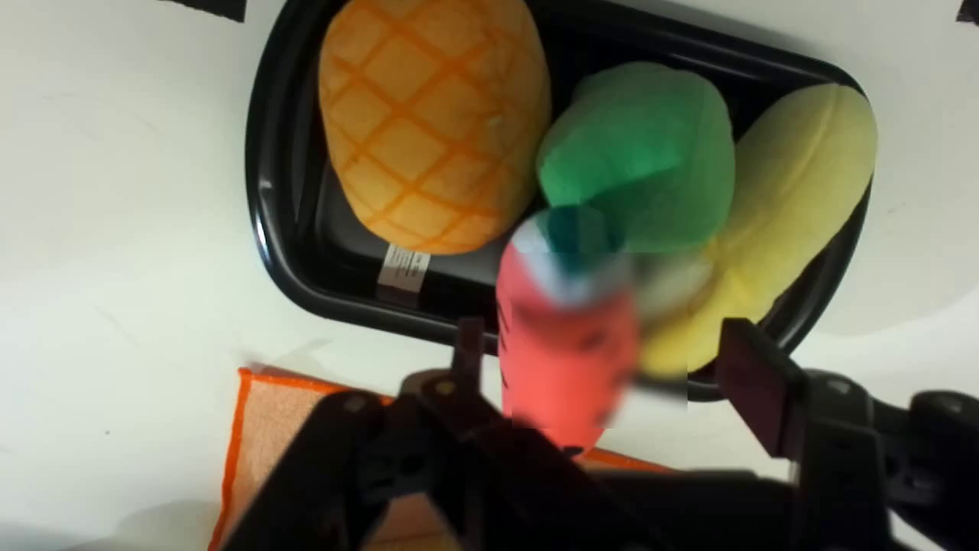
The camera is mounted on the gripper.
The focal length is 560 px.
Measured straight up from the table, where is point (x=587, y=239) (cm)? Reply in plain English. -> It's 8.7 centimetres up.
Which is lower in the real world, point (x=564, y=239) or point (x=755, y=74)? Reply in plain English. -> It's point (x=755, y=74).
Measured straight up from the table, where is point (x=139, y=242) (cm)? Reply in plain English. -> Its height is 0.0 centimetres.
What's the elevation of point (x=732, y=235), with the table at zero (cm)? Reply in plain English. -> It's 5.9 centimetres up.
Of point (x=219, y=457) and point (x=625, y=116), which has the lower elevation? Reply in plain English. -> Point (x=219, y=457) is lower.
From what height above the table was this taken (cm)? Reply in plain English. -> The camera is at 25.5 centimetres.
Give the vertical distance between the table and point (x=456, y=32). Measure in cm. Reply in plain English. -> Its height is 6.0 centimetres.
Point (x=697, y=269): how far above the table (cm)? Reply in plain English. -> It's 5.6 centimetres up.
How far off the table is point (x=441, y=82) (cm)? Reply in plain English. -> It's 6.4 centimetres up.
